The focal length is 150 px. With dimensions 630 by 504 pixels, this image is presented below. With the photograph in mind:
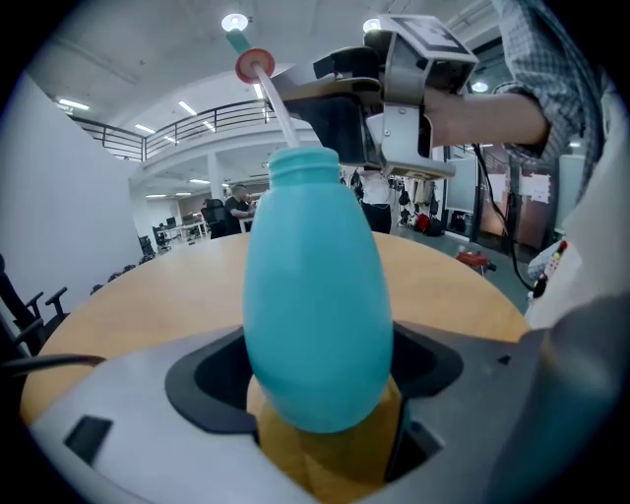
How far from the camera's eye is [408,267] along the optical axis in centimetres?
25.3

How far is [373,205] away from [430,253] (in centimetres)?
108.8

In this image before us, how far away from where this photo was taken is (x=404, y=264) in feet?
0.873

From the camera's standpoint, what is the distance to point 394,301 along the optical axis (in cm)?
17.3

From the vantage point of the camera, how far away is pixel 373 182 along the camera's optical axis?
119.9 cm

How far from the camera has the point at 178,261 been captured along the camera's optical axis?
37.0 centimetres

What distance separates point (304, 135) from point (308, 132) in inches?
4.87

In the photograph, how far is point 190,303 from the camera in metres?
0.181

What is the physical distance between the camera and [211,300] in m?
0.191

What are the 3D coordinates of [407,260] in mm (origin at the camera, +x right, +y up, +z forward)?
(188, -20, 281)

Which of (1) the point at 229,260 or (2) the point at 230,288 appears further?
(1) the point at 229,260

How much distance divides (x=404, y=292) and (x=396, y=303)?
0.093 ft

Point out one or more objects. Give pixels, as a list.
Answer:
- pink collar [253,66]
- bottle [315,305]

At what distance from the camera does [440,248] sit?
6.994 ft

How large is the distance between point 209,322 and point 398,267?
0.311m

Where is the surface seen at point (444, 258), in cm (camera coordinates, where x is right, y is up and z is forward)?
(27.7, -1.6, 26.5)
